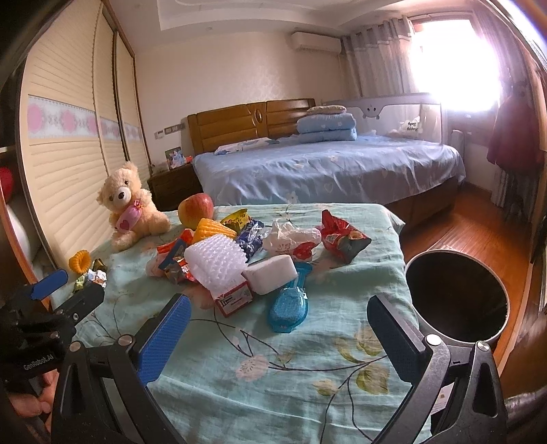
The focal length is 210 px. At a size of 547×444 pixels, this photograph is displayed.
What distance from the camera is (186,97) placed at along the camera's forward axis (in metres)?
1.939

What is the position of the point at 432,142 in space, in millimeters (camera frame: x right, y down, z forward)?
(1245, -738, 1231)

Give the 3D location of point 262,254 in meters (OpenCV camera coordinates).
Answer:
(-0.023, 0.030, 0.319)

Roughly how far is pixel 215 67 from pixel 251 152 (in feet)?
5.044

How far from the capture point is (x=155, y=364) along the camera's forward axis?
64mm

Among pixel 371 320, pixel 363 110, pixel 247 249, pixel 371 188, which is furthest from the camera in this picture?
pixel 363 110

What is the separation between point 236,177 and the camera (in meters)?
0.671

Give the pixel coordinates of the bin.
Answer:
[454,296]

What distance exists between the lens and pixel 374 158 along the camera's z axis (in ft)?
2.598

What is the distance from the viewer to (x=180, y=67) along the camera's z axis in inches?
68.55

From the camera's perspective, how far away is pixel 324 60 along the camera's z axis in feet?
7.634

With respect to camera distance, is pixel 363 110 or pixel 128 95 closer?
pixel 128 95

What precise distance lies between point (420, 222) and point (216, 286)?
1.410 m

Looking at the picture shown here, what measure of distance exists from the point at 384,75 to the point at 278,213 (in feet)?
9.441

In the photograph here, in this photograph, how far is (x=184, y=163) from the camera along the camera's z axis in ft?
6.843

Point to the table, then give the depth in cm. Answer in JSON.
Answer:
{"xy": [290, 376], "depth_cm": 16.0}

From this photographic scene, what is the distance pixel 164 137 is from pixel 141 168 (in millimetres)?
591

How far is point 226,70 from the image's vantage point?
1977 millimetres

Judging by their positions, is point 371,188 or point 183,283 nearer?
point 183,283
